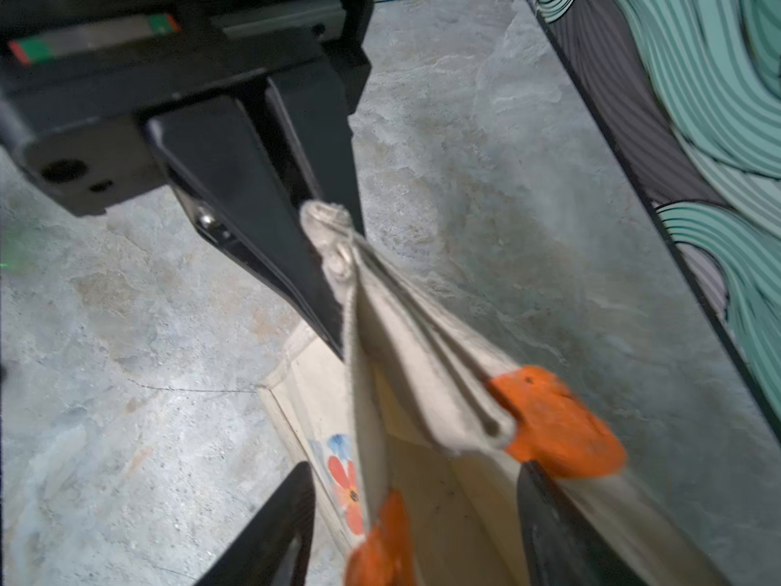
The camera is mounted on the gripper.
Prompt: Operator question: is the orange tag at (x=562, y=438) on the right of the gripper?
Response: Yes

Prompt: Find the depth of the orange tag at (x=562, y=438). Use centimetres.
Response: That's 8.4 cm.

